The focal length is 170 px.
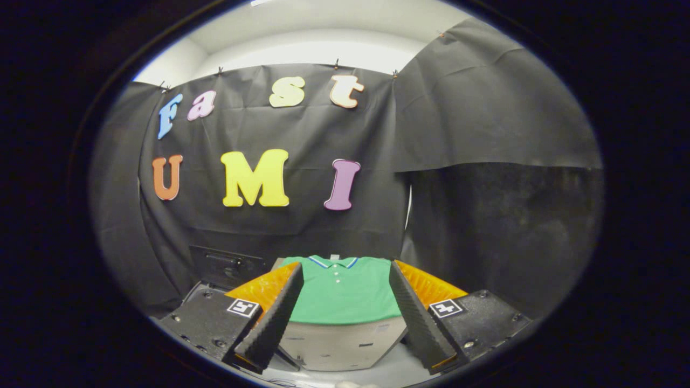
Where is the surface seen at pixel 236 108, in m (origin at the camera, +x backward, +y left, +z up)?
(-0.652, 0.597, 0.528)

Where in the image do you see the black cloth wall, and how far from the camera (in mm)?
(269, 232), 791 mm

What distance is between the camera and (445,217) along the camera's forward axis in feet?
2.01

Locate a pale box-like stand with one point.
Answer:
[336, 345]

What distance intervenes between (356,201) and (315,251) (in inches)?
14.63

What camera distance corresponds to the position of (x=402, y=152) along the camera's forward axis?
774mm

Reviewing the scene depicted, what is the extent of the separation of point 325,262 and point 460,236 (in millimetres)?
489

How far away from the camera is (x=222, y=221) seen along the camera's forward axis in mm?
714

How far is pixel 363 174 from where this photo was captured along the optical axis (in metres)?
0.88

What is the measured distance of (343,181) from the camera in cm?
85.3

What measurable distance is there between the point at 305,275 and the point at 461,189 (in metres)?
0.60

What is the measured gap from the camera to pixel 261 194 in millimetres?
754

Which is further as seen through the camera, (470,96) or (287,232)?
(287,232)

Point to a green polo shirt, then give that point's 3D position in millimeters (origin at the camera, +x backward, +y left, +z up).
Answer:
(345, 293), at (-351, 11, -269)

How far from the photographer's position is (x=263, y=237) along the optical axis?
78.3cm

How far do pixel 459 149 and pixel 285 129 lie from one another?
2.448 ft

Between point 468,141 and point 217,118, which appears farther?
point 217,118

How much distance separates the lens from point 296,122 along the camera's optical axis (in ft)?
2.47

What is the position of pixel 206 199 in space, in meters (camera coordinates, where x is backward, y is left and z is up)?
(-0.676, 0.756, -0.021)

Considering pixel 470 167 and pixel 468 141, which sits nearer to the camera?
pixel 468 141
